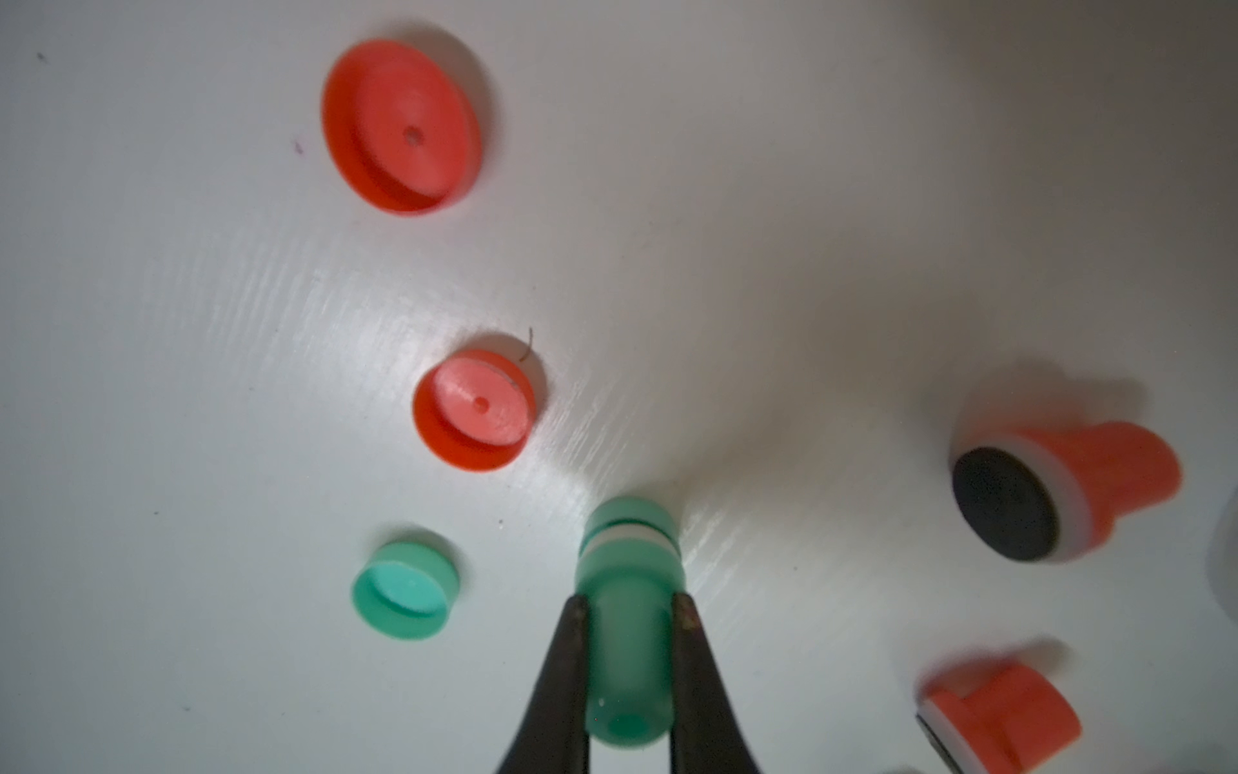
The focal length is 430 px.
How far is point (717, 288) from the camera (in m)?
0.09
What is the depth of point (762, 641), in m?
0.13
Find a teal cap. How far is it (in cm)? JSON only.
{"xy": [406, 589], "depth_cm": 12.0}
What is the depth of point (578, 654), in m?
0.07
